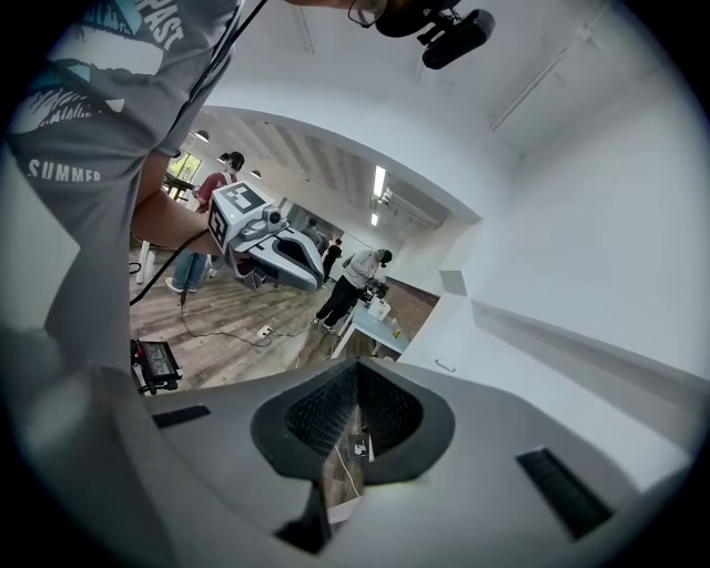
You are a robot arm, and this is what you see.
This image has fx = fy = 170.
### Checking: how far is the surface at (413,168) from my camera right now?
115.8 cm, roughly.

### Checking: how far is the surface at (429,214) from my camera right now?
303.6 cm, roughly.

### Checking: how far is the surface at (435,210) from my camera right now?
300.4 cm, roughly.

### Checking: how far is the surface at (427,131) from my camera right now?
112.1 cm, roughly.

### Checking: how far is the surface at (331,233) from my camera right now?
530.7 cm, roughly.

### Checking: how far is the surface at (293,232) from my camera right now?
24.9 cm, roughly.

